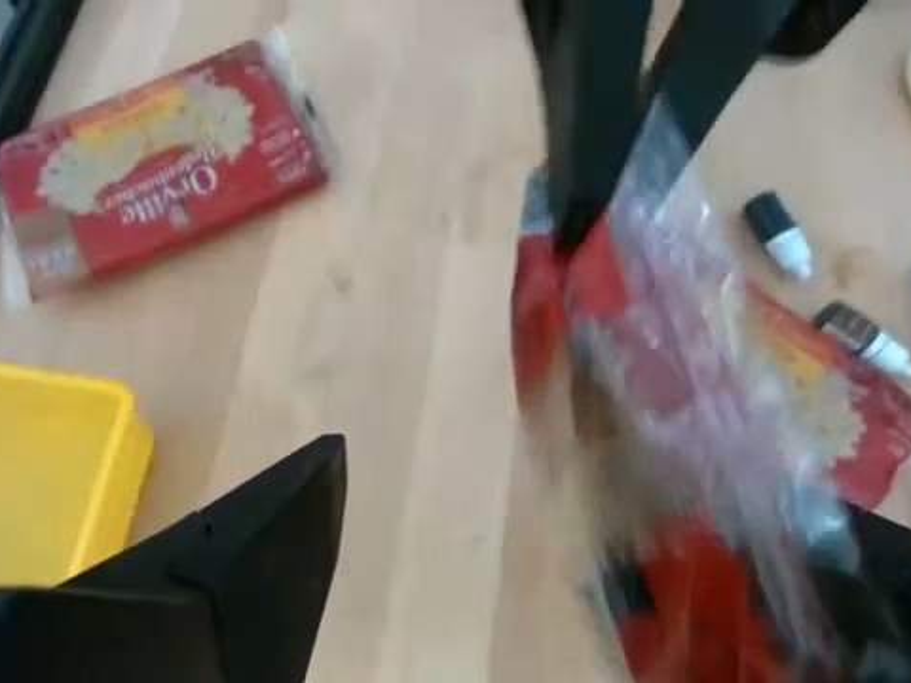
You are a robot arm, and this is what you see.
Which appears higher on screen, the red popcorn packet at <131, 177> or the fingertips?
the red popcorn packet at <131, 177>
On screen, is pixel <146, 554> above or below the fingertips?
below
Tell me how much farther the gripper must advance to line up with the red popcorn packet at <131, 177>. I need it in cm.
22.8
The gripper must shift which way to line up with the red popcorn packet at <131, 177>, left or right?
left
